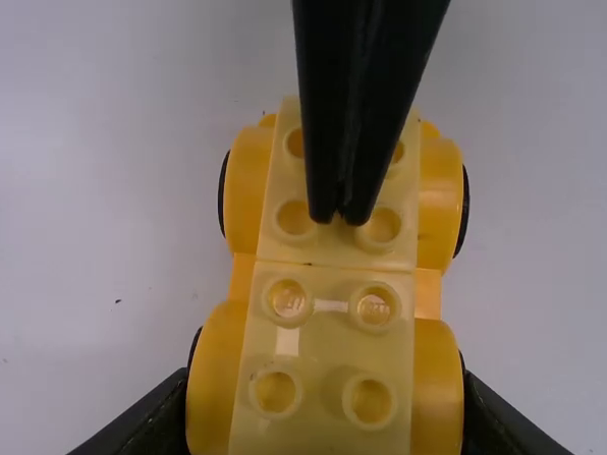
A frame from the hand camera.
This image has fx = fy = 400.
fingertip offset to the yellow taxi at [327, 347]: Right by 2 millimeters, up by 26 millimeters, back by 14 millimeters
